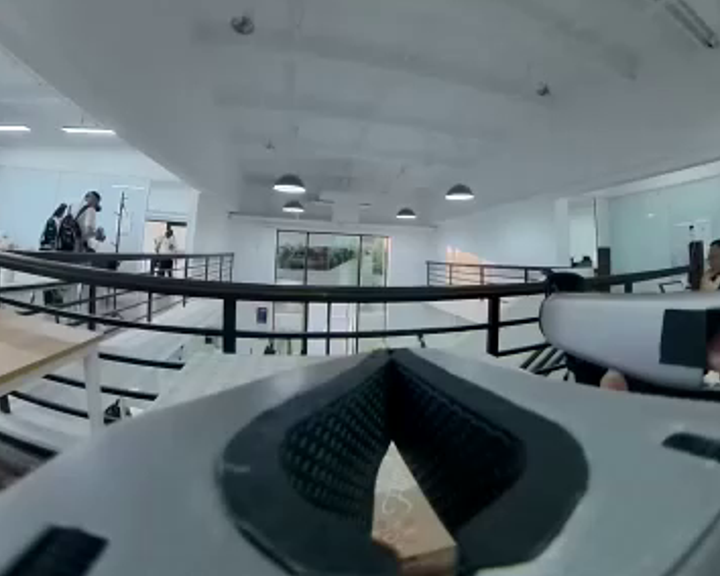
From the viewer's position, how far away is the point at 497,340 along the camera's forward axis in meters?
1.767

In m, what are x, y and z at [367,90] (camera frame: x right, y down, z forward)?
(0.070, -2.927, 3.936)

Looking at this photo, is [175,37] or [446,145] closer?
[175,37]

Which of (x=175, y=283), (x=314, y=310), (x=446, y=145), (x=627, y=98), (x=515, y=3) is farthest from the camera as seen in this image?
(x=314, y=310)

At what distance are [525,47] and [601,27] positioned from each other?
3.074ft

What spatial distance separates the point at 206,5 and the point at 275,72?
1.413m

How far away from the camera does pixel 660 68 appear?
223.9 centimetres

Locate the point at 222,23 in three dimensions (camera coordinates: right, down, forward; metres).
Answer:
(-1.690, -2.898, 2.518)

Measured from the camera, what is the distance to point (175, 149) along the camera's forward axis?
11.653 ft

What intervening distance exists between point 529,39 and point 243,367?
4.086 metres

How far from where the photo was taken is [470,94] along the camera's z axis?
12.463 feet

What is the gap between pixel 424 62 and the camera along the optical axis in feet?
10.326

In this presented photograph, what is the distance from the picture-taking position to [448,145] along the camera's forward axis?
18.144 ft

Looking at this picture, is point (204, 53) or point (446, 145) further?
point (446, 145)

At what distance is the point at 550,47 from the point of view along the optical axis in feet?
8.174

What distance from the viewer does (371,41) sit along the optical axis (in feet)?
9.302

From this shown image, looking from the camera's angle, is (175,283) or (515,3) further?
(515,3)

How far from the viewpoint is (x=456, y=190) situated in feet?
17.123

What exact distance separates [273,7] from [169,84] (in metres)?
1.547

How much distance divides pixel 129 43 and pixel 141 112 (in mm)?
768

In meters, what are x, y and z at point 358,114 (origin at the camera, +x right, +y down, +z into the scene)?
(-0.053, -2.882, 4.584)

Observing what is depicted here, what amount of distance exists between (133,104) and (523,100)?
5.252 meters

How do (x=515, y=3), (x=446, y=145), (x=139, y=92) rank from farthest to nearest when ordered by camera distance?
(x=446, y=145)
(x=139, y=92)
(x=515, y=3)
